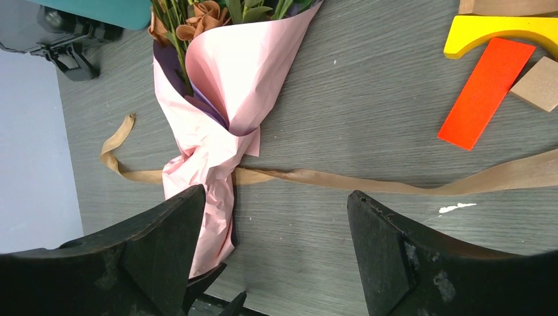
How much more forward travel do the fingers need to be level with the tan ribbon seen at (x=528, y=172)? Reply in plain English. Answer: The forward distance from the fingertips along the gripper's axis to the tan ribbon seen at (x=528, y=172) is 3.4 cm.
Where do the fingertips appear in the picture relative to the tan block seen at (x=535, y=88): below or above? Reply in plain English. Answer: The fingertips appear below the tan block seen at (x=535, y=88) in the picture.
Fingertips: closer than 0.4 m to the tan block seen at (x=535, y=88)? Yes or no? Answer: yes
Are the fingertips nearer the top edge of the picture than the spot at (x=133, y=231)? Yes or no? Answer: Yes.
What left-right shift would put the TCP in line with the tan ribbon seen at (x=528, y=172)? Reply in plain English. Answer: In the left-right direction, the tan ribbon seen at (x=528, y=172) is displaced from the claw by 17.2 cm to the right.
